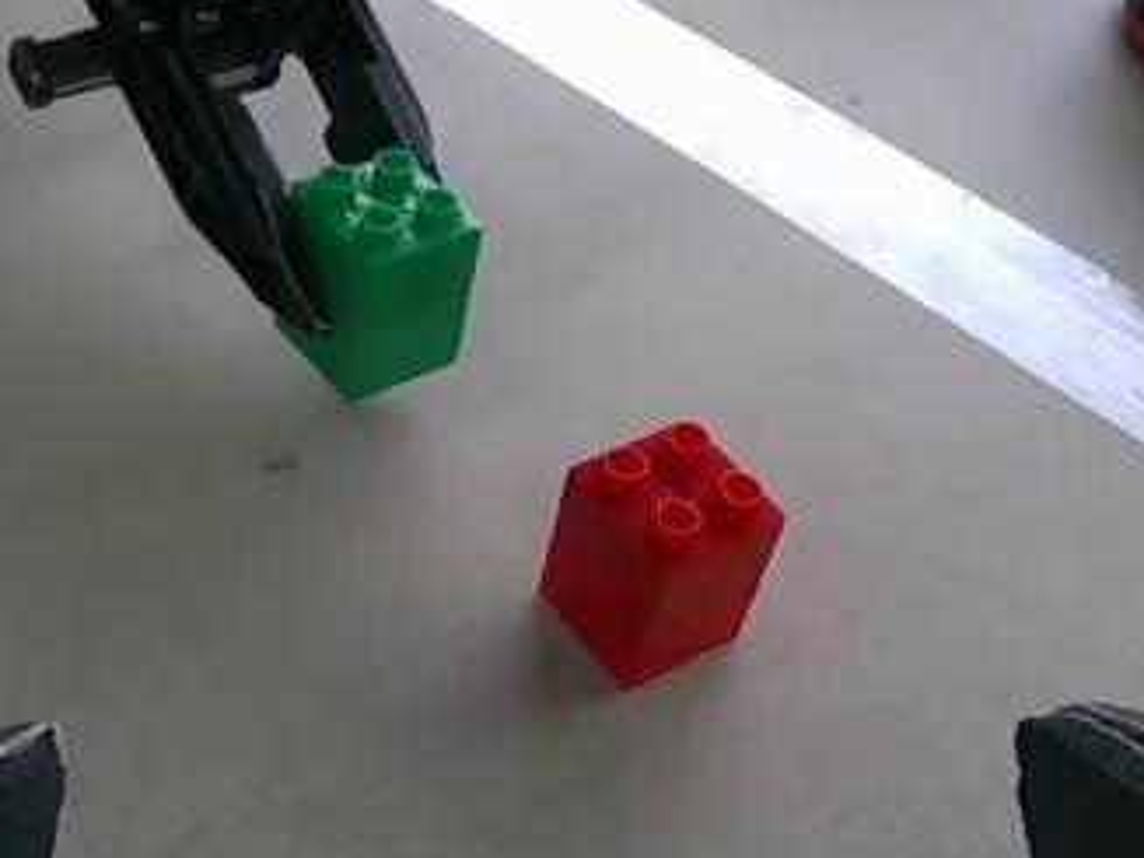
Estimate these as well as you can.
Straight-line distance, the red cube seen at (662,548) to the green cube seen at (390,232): 88 mm.
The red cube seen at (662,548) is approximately 46 mm in width.
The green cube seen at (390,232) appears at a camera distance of 279 mm.
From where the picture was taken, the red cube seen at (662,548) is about 249 mm away.
